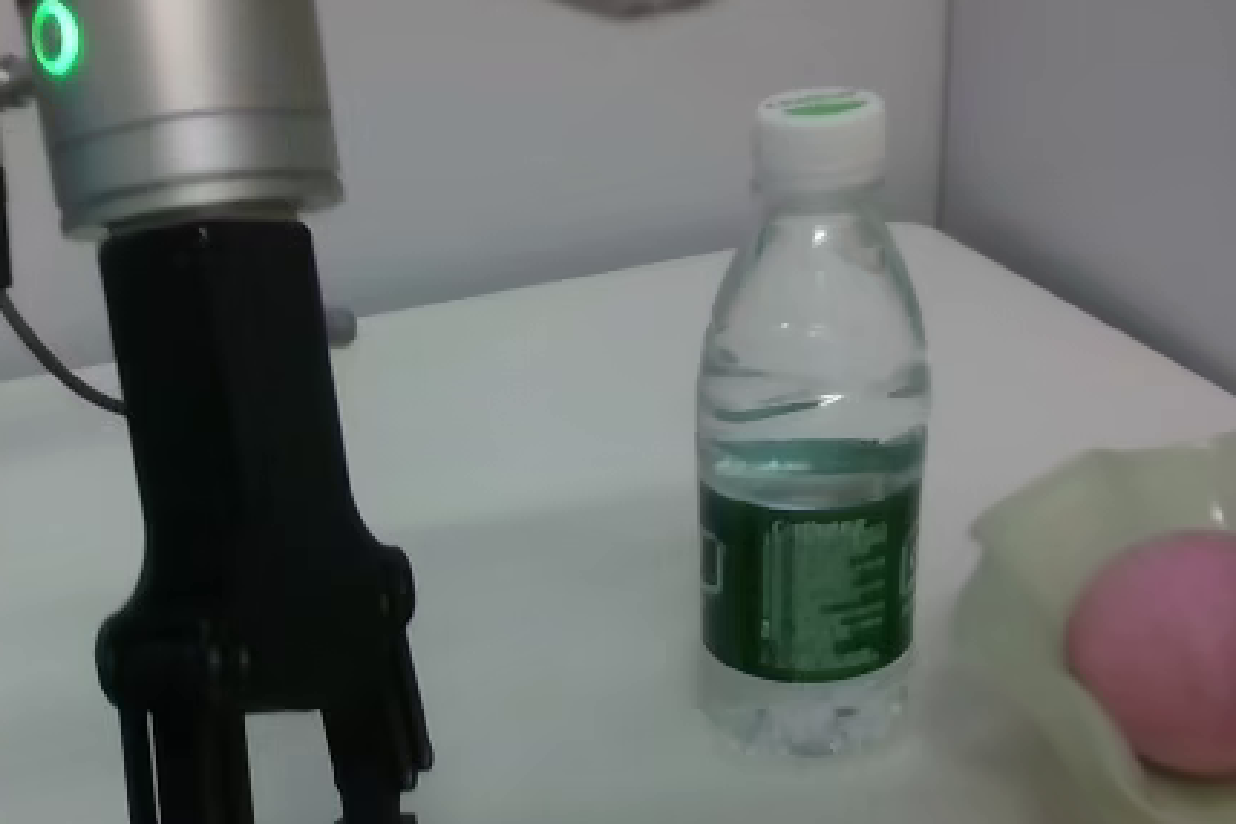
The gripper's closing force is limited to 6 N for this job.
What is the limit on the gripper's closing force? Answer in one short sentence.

The closing force is limited to 6 N.

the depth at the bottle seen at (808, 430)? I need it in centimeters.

Somewhere near 45.5 centimetres.

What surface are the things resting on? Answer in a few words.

A white tabletop

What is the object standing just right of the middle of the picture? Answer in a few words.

A clear plastic water bottle

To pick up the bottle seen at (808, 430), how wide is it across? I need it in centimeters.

Roughly 5.9 centimetres.

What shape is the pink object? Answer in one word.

Round

